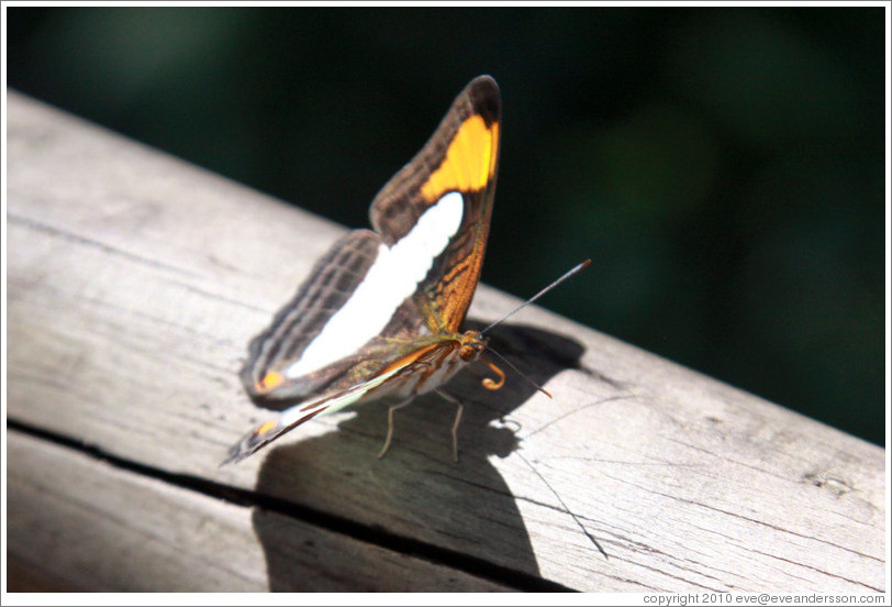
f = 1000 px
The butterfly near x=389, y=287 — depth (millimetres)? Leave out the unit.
109

